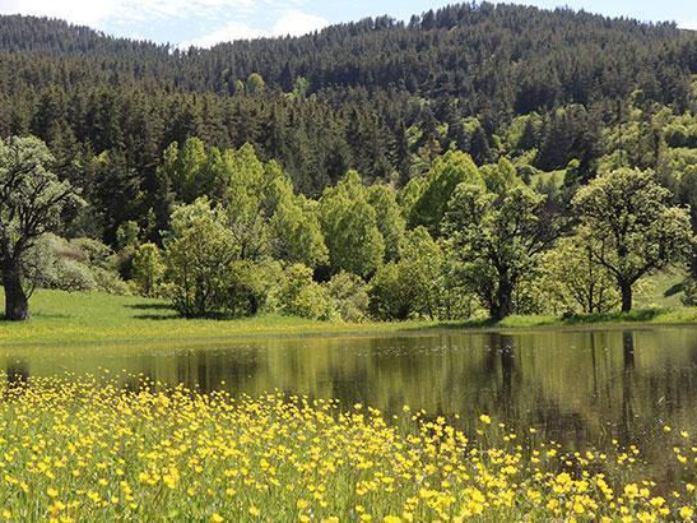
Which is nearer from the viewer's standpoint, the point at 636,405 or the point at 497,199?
the point at 636,405

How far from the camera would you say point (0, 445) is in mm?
13218

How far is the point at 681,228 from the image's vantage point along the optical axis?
6690 centimetres

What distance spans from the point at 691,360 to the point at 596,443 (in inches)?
695

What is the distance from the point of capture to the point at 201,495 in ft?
33.0

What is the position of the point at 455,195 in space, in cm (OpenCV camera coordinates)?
(960, -591, 7203)

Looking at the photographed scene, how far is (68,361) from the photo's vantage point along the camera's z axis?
3785cm

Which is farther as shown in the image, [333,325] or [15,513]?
[333,325]

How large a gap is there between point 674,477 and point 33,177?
56.0 m

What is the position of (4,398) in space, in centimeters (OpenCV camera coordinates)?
(-992, 396, 2237)

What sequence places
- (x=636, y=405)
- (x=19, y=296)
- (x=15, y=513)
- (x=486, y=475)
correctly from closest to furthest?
(x=15, y=513)
(x=486, y=475)
(x=636, y=405)
(x=19, y=296)

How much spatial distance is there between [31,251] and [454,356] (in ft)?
124

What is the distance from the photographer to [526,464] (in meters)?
14.9

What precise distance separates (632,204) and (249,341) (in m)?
35.9

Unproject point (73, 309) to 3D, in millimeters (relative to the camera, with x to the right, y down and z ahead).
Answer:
(-23217, 4036, 65733)

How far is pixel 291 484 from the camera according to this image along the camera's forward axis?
10.9 m

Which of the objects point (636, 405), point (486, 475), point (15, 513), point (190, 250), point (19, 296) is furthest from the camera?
point (190, 250)

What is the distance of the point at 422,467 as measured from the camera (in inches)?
524

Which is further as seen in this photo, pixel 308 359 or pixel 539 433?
pixel 308 359

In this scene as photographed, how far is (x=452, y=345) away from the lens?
150 feet

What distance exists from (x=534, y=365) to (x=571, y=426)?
14031mm

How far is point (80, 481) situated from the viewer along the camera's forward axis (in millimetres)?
11199

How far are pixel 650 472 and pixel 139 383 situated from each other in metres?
18.8
